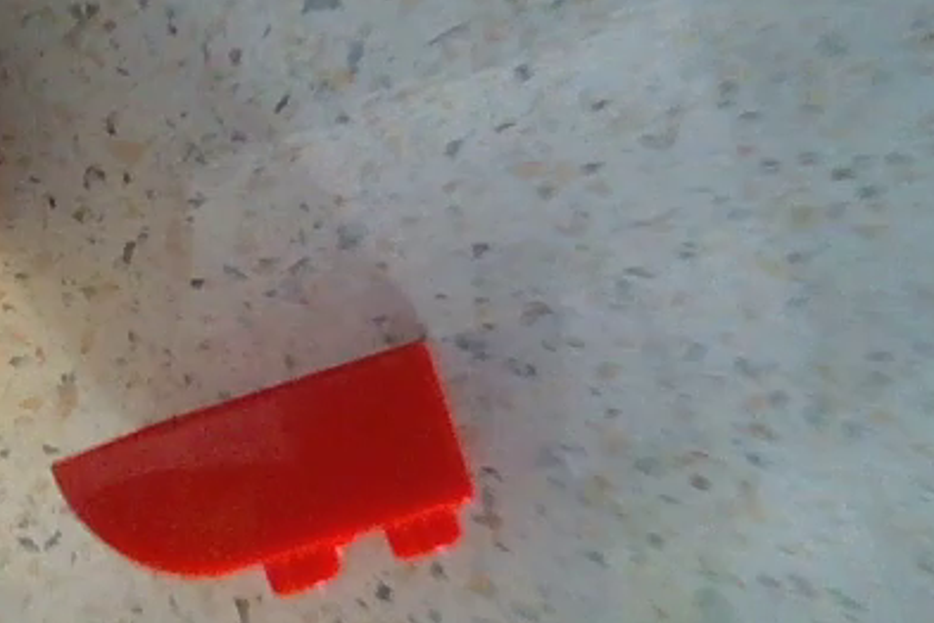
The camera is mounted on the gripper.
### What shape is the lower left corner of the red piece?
It is rounded, curving smoothly up to a point at the left end.

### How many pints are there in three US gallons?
There are 24 pints in three US gallons.

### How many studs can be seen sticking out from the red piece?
Two studs can be seen sticking out from it.

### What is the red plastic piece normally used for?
Building toy models

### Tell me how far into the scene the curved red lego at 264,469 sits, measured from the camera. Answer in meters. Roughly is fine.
0.11

